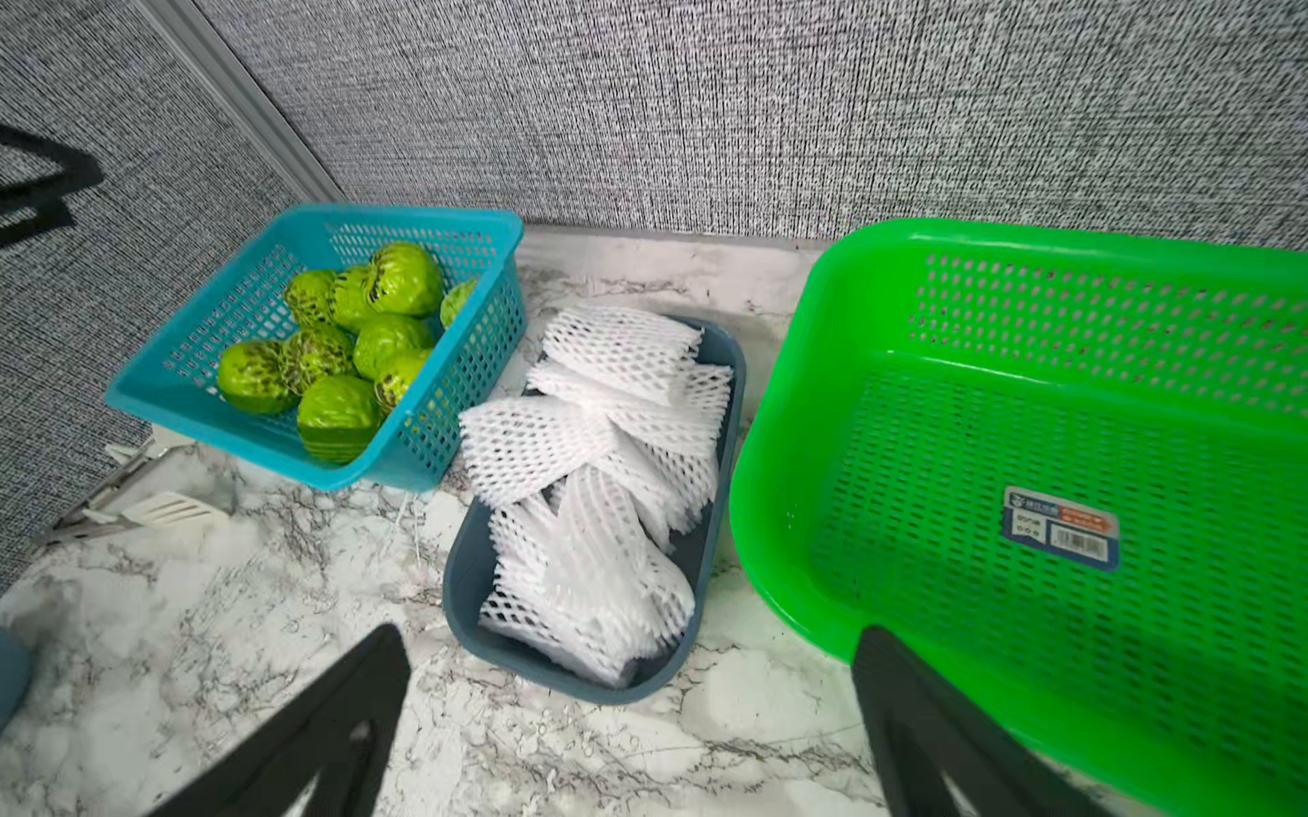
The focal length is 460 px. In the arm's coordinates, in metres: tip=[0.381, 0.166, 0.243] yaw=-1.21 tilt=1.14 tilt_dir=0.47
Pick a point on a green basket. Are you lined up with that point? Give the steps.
Green basket: at (1061, 240)
Where the gripper would land if lowered straight down: (726, 737)
Offset right in the picture ≈ 0.235 m
Offset up in the picture ≈ 0.222 m
Picture right, in the arm's axes = (cos(yaw), sin(yaw)) = (cos(-1.21), sin(-1.21)) = (0.353, -0.936)
Picture up, in the arm's axes = (-sin(yaw), cos(yaw)) = (0.936, 0.353)
Move = offset right × picture right + offset up × picture up = 0.235 × (0.353, -0.936) + 0.222 × (0.936, 0.353) = (0.291, -0.142) m
New position = tip + move = (0.381, 0.166) + (0.291, -0.142) = (0.672, 0.024) m
Length of the move = √(0.291² + (-0.142)²) = 0.324 m
Lined up (within 0.02 m)? 0.324 ≥ 0.02, so no
